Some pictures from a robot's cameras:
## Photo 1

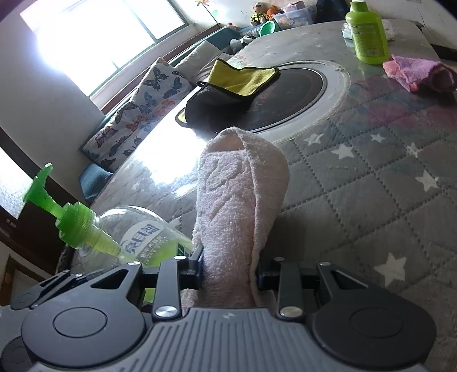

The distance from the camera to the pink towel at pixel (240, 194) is 12 centimetres.
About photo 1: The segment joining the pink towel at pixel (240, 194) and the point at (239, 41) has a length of 260 centimetres.
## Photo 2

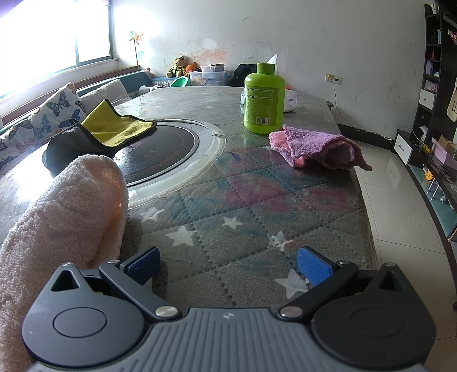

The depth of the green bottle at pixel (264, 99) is 31 centimetres.
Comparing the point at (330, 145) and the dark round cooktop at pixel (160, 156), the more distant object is the dark round cooktop at pixel (160, 156).
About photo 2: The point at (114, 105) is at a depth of 168 centimetres.
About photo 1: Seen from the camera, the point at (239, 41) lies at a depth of 199 centimetres.
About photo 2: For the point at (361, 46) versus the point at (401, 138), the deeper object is the point at (401, 138).
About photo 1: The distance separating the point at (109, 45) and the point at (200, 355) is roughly 314 centimetres.
